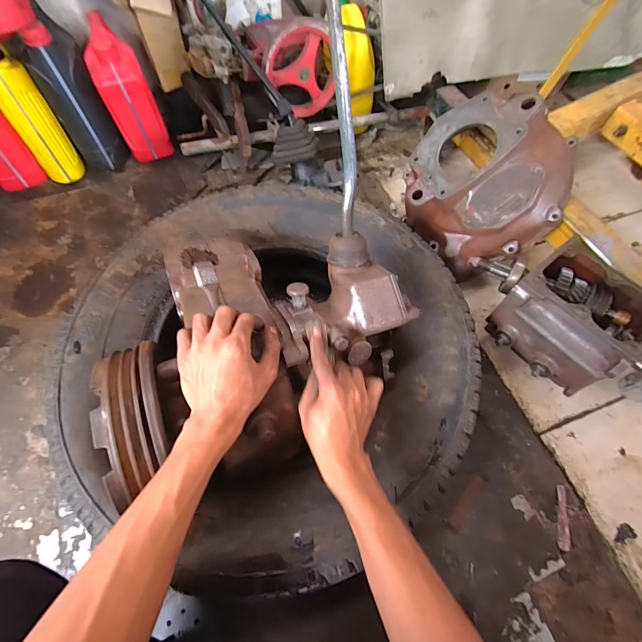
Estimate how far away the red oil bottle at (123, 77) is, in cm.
87.6
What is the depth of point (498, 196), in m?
0.648
